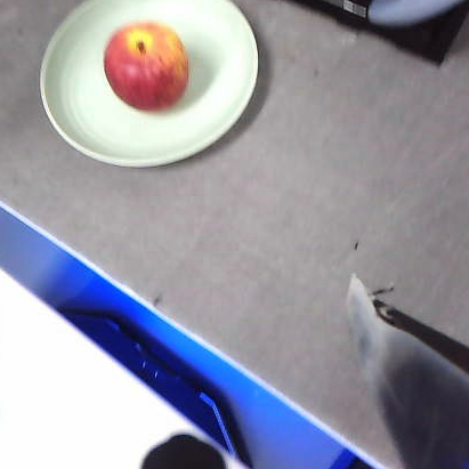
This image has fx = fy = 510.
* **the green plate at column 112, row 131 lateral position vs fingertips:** 5.7 centimetres to the left.
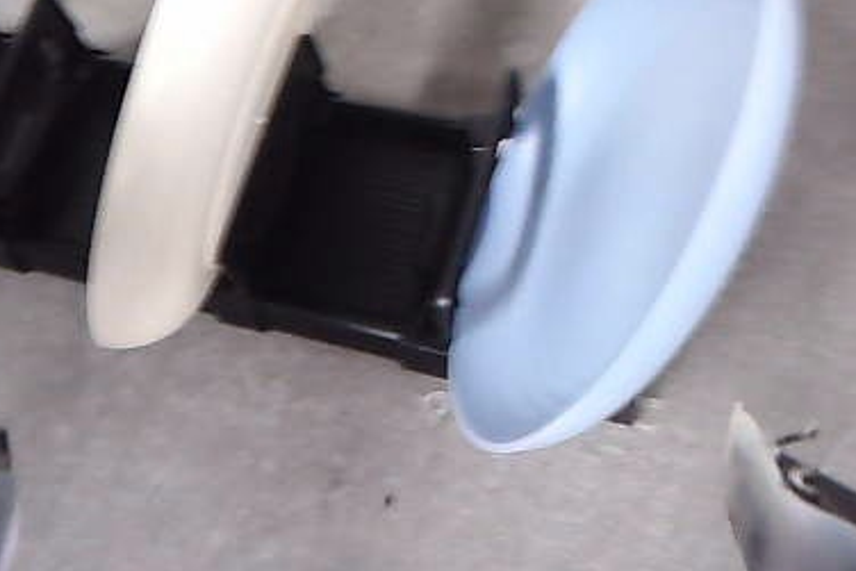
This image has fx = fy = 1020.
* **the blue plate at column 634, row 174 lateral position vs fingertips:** 9.1 centimetres to the right.
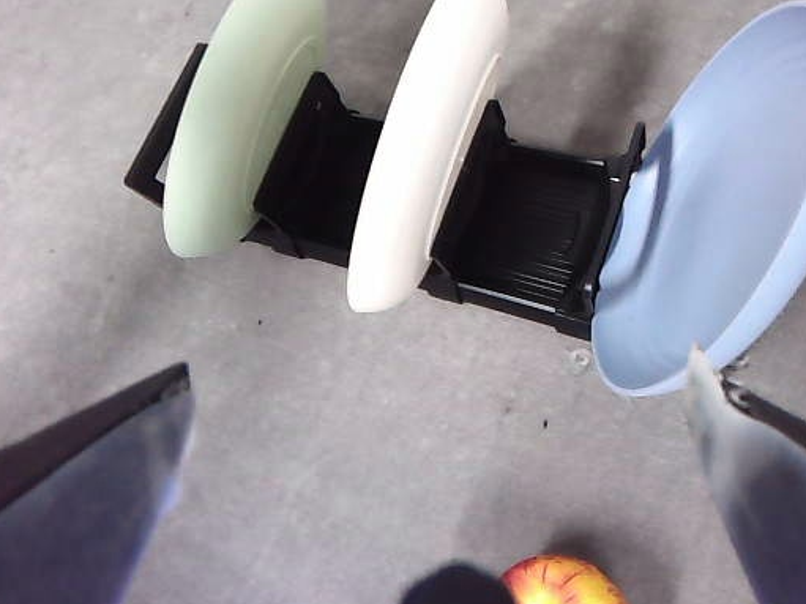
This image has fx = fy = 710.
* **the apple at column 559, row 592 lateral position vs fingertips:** 5.2 centimetres to the right.
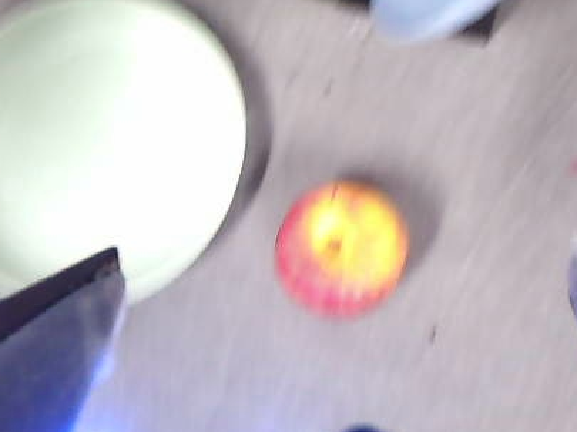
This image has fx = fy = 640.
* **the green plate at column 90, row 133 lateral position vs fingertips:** 17.0 centimetres to the left.
